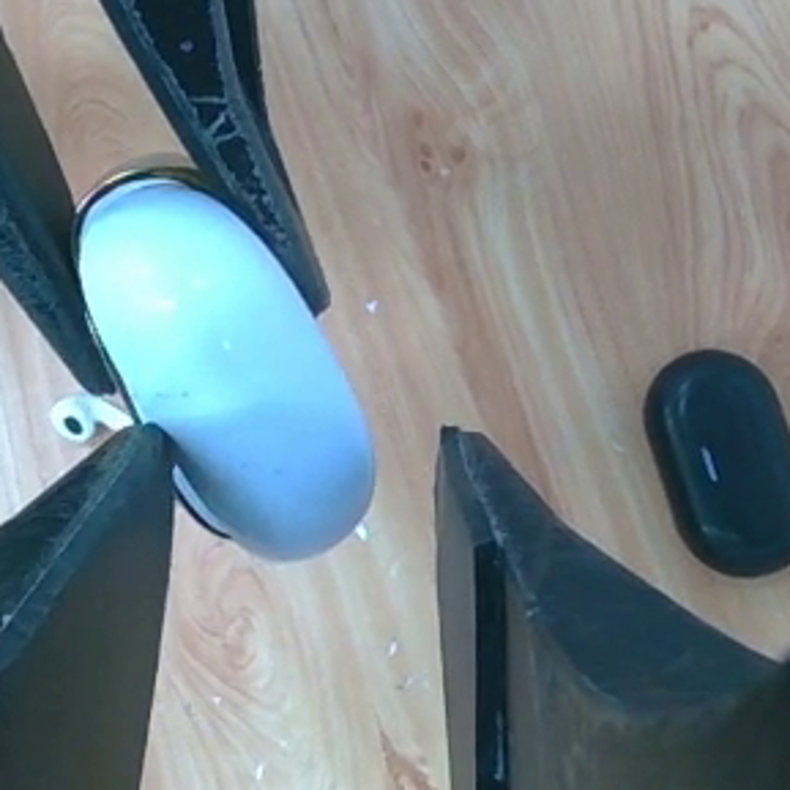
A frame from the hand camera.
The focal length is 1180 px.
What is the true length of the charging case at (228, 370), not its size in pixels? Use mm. 52 mm
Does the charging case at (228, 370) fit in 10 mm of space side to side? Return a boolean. false
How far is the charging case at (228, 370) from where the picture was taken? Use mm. 138 mm
